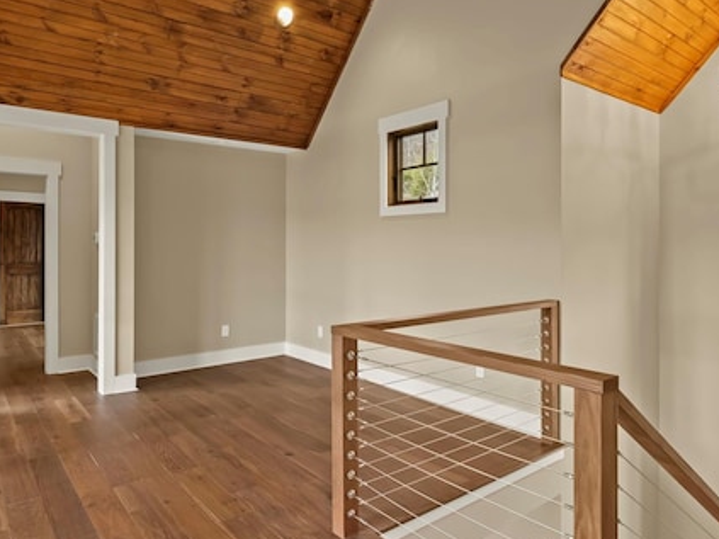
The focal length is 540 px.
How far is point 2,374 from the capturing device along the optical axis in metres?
5.91

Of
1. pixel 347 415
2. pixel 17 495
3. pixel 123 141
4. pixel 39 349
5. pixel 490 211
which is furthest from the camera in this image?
pixel 39 349

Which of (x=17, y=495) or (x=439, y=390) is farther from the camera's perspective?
(x=439, y=390)

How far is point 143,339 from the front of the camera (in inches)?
225

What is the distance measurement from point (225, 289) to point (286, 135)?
71.3 inches

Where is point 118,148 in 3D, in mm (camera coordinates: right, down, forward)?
(-2114, -1074, 5074)

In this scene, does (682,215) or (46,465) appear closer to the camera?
(46,465)

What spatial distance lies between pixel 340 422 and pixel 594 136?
281cm

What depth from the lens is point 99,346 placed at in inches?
202

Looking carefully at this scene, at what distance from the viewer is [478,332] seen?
421cm

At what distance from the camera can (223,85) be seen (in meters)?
5.19

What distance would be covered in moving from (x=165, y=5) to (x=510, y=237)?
3.22 m

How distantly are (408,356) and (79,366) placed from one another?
3566mm

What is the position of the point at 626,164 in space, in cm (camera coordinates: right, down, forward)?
(218, -86, 421)

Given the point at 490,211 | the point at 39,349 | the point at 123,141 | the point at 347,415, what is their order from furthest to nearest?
the point at 39,349
the point at 123,141
the point at 490,211
the point at 347,415

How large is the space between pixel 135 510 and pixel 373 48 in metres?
4.21

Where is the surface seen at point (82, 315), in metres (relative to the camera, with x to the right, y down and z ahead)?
(-2.87, 0.48, 6.07)

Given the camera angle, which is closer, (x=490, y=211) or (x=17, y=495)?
(x=17, y=495)

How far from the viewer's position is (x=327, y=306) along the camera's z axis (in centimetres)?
586

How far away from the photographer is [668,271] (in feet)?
15.2

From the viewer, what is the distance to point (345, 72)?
5567 millimetres

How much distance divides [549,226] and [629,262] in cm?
114

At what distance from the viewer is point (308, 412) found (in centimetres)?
442
